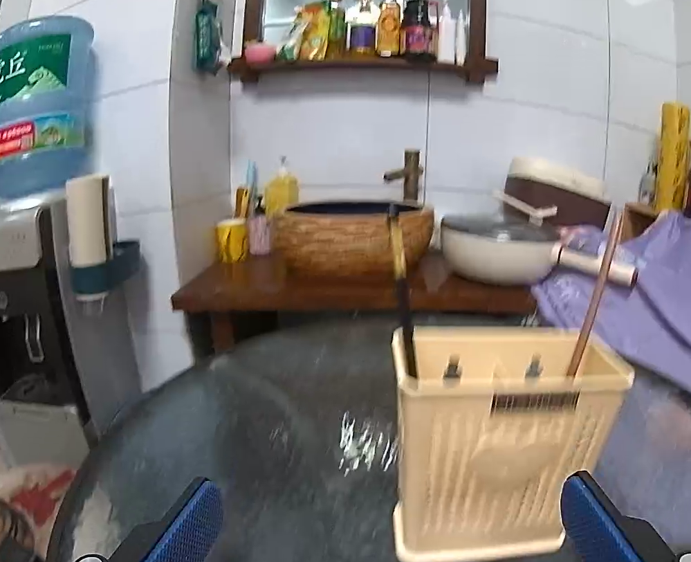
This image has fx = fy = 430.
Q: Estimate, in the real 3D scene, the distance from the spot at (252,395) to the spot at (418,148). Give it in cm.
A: 95.9
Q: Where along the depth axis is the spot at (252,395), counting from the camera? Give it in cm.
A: 49.2
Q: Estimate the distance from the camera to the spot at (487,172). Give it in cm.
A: 122.2
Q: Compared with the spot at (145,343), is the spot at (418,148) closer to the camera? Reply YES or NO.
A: NO
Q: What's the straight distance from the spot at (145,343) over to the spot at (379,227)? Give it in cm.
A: 64.8
